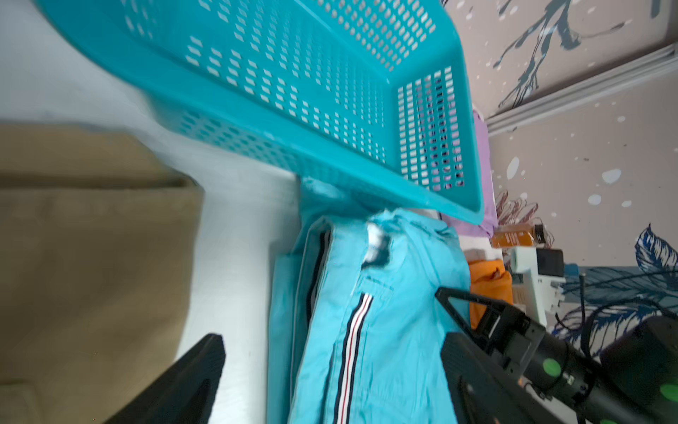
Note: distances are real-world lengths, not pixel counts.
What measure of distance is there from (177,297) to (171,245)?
0.090ft

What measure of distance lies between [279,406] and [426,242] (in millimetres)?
224

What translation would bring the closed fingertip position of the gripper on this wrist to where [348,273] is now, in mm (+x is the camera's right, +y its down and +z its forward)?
(9, -4, 85)

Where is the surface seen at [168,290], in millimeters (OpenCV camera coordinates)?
(-91, 42, 129)

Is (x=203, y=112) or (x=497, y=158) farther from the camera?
(x=497, y=158)

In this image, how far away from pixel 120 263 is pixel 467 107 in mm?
350

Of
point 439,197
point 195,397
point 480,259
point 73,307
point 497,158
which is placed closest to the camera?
point 195,397

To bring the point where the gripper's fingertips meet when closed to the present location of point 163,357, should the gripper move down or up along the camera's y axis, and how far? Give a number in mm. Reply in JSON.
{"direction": "down", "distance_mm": 24}

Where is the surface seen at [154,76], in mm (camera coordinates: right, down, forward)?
(-60, -41, 79)

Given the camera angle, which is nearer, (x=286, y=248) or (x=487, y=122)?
(x=286, y=248)

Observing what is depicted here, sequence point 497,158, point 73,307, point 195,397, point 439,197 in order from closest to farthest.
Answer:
point 195,397 → point 73,307 → point 439,197 → point 497,158

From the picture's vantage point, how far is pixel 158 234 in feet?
0.415

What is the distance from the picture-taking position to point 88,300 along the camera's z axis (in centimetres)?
11.0

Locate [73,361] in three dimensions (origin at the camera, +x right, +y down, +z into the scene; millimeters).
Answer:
(-119, 66, 108)

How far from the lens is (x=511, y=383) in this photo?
67mm

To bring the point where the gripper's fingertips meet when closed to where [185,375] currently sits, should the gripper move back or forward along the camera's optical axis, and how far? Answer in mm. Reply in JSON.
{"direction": "back", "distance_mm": 23}

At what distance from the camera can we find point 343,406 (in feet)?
0.610

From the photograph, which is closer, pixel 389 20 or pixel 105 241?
pixel 105 241

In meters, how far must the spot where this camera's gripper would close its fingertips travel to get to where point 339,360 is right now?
0.116

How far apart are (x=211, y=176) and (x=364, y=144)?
197mm

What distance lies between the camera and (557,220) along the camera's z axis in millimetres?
642

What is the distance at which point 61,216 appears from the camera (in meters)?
0.105

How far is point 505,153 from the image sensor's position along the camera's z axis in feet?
2.516

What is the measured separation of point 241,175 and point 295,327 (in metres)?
0.121

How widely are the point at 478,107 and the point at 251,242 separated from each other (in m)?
0.839

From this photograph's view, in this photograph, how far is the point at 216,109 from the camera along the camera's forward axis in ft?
0.293

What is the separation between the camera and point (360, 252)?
0.184 meters
